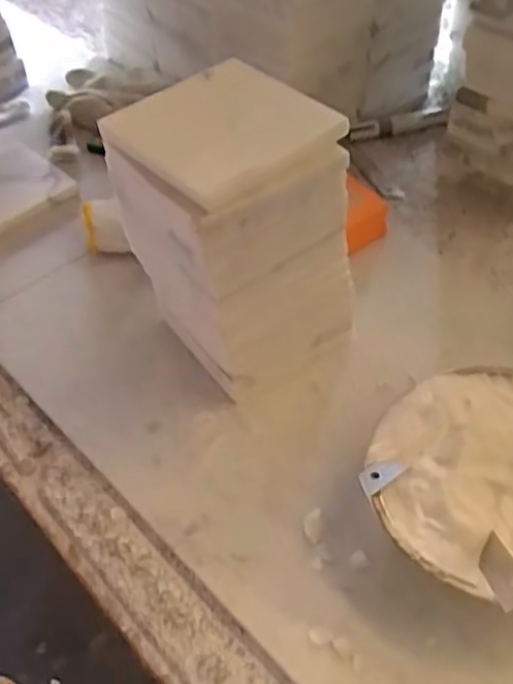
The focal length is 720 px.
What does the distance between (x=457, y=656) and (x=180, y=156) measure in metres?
0.302

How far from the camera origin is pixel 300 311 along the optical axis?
47.3 centimetres

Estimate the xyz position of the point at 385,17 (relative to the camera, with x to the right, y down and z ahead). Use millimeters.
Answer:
(117, -290, 672)

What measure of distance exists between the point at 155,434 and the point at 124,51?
1.683 feet

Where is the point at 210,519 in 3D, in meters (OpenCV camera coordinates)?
(-0.028, 0.108, 0.429)

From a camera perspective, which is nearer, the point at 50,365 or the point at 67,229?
the point at 50,365

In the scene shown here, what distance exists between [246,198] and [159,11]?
0.464 m

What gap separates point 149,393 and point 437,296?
8.95 inches

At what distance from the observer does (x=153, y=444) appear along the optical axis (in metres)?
0.473

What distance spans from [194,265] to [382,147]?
0.364 metres

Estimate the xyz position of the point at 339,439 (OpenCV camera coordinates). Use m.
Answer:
(0.053, 0.063, 0.456)

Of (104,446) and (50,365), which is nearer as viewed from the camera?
(104,446)

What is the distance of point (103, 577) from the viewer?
0.420 metres

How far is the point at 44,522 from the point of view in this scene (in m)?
0.452

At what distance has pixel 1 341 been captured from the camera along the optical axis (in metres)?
0.555

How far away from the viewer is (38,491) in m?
0.465

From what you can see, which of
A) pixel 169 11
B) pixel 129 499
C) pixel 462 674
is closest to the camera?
pixel 462 674

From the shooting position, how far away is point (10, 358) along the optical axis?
0.543 m

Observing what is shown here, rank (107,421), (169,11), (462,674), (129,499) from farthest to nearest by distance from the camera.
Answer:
1. (169,11)
2. (107,421)
3. (129,499)
4. (462,674)

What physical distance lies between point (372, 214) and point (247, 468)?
231 millimetres

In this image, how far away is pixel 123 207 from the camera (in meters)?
0.457

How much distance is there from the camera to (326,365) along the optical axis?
49.9cm

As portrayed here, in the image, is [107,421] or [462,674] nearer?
[462,674]
